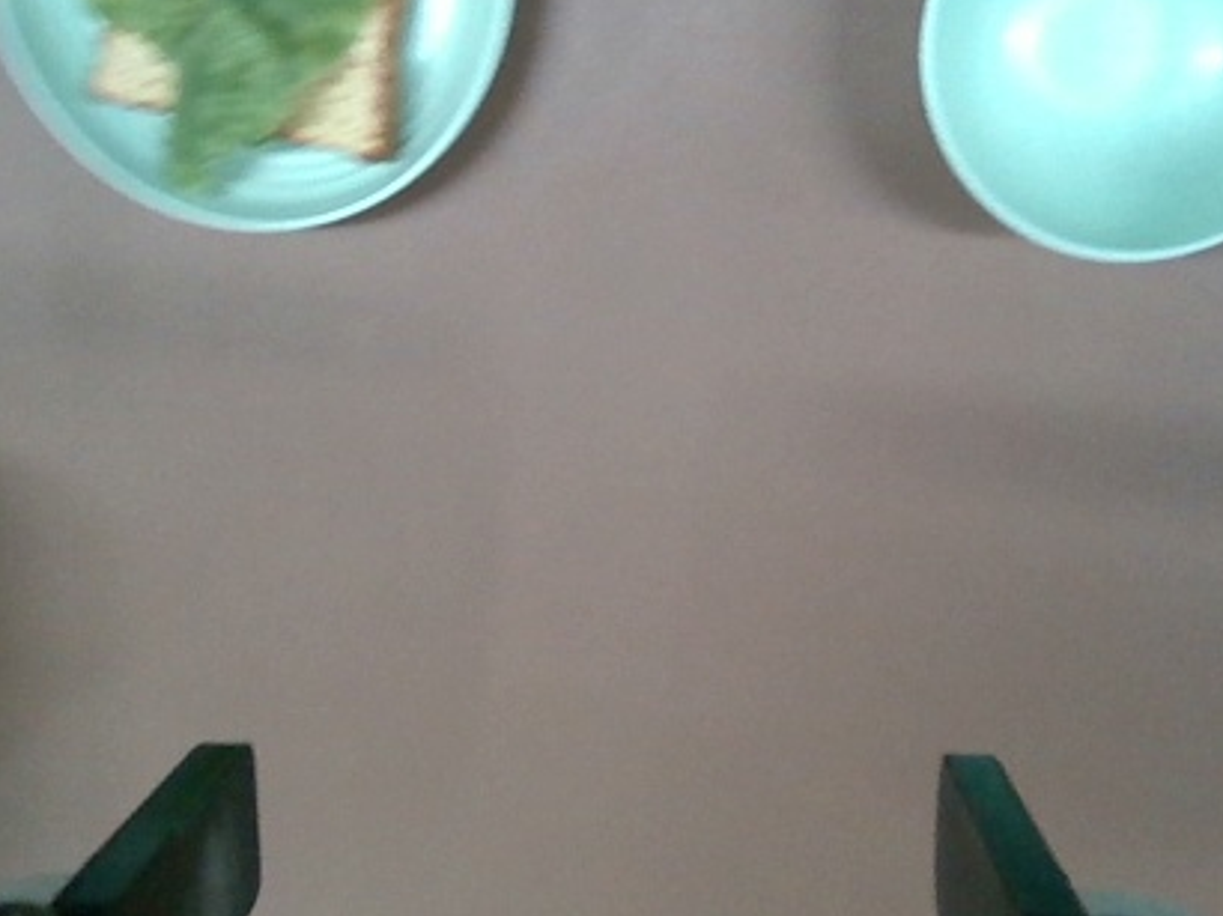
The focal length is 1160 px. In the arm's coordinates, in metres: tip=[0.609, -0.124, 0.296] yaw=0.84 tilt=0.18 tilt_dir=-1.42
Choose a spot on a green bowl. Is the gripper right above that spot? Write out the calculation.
Green bowl: at (1149, 25)
Spot straight below the gripper: (733, 367)
Error right in the image ≈ 0.144 m
Error up in the image ≈ 0.124 m
Image right, in the arm's axes = (cos(yaw), sin(yaw)) = (cos(0.84), sin(0.84)) = (0.667, 0.745)
Image up, in the arm's axes = (-sin(yaw), cos(yaw)) = (-0.745, 0.667)
Move = error right · image right + error up · image up = 0.144 · (0.667, 0.745) + 0.124 · (-0.745, 0.667) = (0.004, 0.190) m
New position = tip + move = (0.609, -0.124) + (0.004, 0.190) = (0.613, 0.066) m
Distance to move = √(0.004² + 0.190²) = 0.190 m
Lined up (within 0.02 m)? 0.190 ≥ 0.02, so no
